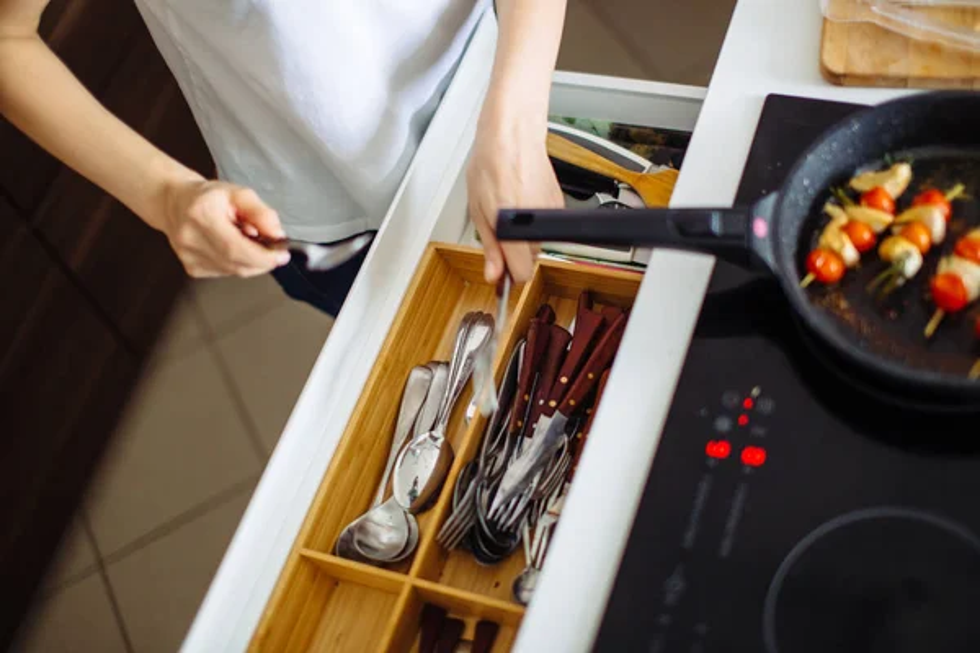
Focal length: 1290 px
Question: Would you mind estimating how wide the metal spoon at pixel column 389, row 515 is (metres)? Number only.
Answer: 0.039

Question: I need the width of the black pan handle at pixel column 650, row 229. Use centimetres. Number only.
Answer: 2.6

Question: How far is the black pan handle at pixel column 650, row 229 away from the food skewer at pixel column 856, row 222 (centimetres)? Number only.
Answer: 17.1

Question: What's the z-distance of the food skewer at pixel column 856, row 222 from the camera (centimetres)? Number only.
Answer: 97.9

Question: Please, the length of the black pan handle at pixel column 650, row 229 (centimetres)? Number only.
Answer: 19.5

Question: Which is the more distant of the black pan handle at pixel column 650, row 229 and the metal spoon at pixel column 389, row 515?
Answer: metal spoon

